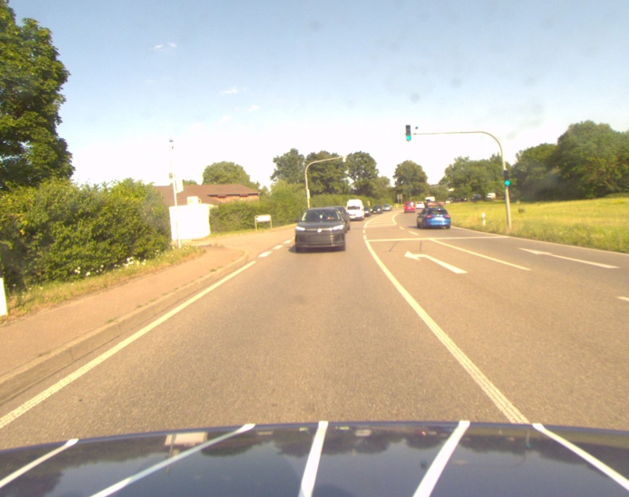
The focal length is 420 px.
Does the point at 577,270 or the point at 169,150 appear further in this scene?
the point at 169,150

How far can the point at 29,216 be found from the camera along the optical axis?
8.33m

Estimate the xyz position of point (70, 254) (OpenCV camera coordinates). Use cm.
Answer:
(-517, 10, 903)

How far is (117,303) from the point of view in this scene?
7233mm

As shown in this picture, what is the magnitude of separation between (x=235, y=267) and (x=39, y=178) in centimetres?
750

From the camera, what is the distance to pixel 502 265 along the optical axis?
10.8 m

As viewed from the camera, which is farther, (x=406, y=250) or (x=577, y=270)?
(x=406, y=250)

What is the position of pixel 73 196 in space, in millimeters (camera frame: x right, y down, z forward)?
(-5341, -1179, 9352)

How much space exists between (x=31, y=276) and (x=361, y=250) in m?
10.6

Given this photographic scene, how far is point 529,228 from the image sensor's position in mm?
19077

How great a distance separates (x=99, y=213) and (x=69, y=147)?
24.6 feet

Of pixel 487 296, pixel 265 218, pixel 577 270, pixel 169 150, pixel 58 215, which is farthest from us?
pixel 265 218

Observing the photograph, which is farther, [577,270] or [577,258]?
[577,258]

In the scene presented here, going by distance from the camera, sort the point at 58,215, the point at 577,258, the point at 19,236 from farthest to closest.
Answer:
the point at 577,258 → the point at 58,215 → the point at 19,236

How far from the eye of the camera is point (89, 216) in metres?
9.78

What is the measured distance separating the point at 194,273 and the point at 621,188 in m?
91.7

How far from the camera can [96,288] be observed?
8.50 m

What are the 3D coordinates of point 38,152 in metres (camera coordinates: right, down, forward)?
(-8.79, -3.08, 13.31)

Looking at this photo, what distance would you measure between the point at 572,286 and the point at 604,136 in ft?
289

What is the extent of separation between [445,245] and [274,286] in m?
9.77

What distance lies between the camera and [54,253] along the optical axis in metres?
8.65

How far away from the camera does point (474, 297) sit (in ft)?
24.4

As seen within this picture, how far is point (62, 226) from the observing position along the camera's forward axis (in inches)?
352
